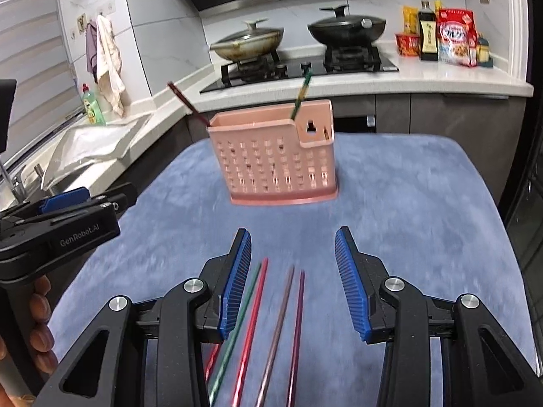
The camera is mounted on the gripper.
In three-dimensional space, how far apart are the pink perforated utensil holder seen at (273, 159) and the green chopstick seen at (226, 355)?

Approximately 10.7 inches.

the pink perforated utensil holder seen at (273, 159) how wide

Maybe 7.0 inches.

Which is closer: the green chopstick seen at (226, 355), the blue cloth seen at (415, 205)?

I'd say the green chopstick.

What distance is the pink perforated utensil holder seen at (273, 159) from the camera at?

The depth is 15.1 inches.

